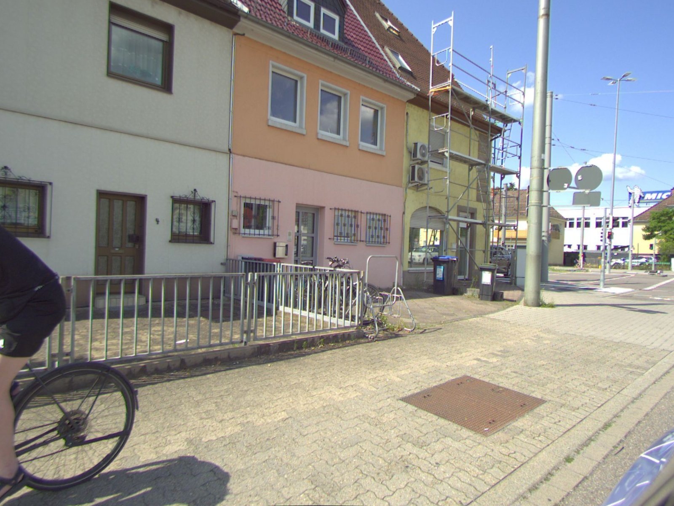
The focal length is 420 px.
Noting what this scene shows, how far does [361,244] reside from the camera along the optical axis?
41.1ft

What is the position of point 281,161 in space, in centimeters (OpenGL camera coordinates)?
(-140, 222, -1048)

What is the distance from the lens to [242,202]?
32.3 ft

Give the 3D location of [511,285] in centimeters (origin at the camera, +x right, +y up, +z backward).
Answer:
(646, -114, -1587)

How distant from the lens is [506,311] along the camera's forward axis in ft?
30.4

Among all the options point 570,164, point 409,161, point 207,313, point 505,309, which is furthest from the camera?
point 409,161

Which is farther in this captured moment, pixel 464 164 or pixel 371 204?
pixel 464 164

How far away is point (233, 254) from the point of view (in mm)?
9574

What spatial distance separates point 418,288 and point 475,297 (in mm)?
2031

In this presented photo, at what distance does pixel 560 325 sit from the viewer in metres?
8.02

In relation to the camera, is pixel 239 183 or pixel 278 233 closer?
pixel 239 183

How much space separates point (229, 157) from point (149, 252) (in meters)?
2.74

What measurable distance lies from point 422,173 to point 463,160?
1936mm

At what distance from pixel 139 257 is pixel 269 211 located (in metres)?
3.21

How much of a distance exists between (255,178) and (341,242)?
10.3 ft

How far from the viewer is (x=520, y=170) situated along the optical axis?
54.2ft

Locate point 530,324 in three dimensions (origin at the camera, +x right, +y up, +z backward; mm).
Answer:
(3628, -1286, -8064)

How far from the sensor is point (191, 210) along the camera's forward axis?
9.25m

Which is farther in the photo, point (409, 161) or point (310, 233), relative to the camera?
point (409, 161)

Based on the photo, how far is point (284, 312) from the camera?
762 centimetres

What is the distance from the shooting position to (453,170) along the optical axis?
15.9 m

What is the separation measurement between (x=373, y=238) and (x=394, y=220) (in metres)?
1.03

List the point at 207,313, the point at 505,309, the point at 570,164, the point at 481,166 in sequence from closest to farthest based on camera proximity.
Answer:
the point at 207,313 → the point at 505,309 → the point at 570,164 → the point at 481,166
